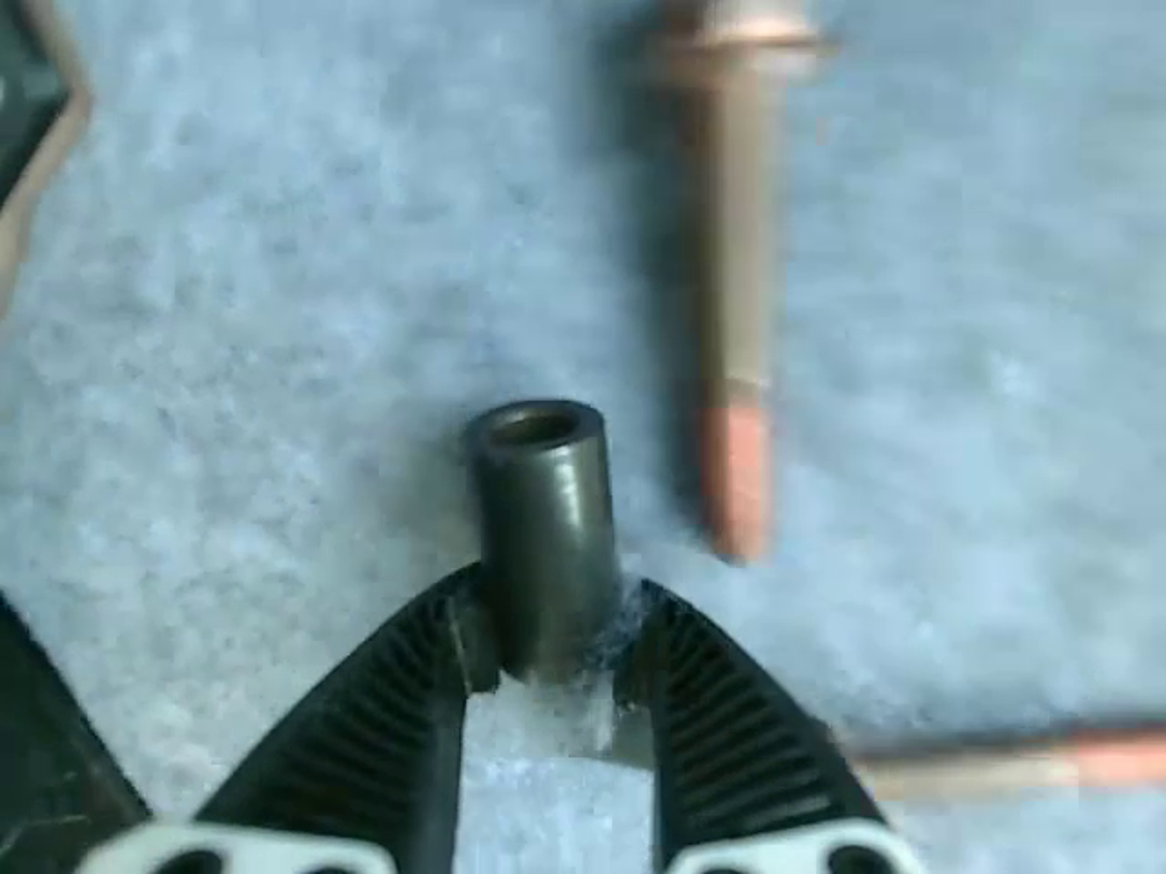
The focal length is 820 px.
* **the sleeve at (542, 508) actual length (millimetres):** 37
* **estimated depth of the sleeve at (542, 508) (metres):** 0.10
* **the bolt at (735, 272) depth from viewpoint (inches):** 4
